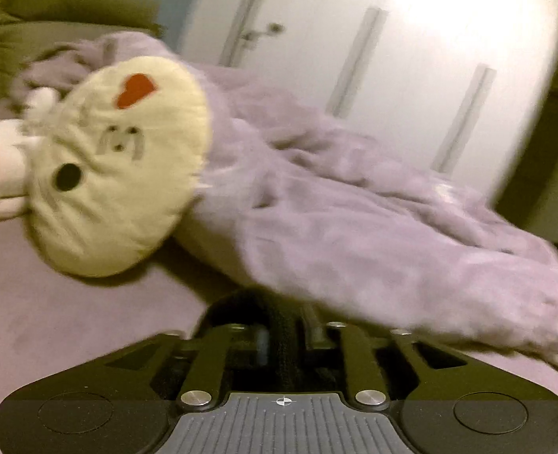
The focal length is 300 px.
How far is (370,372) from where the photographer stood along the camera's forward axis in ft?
0.222

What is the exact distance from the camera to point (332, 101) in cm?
177.1

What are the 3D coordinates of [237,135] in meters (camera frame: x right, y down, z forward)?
(-0.053, -0.119, 0.368)

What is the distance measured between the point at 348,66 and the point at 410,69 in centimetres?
39.8

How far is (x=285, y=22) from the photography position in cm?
159.8

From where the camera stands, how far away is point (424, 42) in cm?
142.4

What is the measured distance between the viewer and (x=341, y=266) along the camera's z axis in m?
0.333

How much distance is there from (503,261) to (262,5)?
1.994m

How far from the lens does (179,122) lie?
0.299m

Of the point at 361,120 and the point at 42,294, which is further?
the point at 361,120

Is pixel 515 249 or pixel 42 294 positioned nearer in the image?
pixel 42 294

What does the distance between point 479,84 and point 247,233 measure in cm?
196.9

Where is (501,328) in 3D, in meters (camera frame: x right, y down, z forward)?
(0.369, 0.163, 0.364)

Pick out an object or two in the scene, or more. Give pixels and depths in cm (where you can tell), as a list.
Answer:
- cream plush toy (120, 165): 27.9 cm
- white wardrobe (401, 58): 152.3 cm
- black garment (278, 335)
- rumpled mauve blanket (341, 225): 38.3 cm

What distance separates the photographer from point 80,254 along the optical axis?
0.269 m

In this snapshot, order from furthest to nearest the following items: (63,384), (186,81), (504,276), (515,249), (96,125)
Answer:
(515,249)
(504,276)
(186,81)
(96,125)
(63,384)

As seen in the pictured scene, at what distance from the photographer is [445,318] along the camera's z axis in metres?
0.347

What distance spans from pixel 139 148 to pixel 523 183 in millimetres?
3830
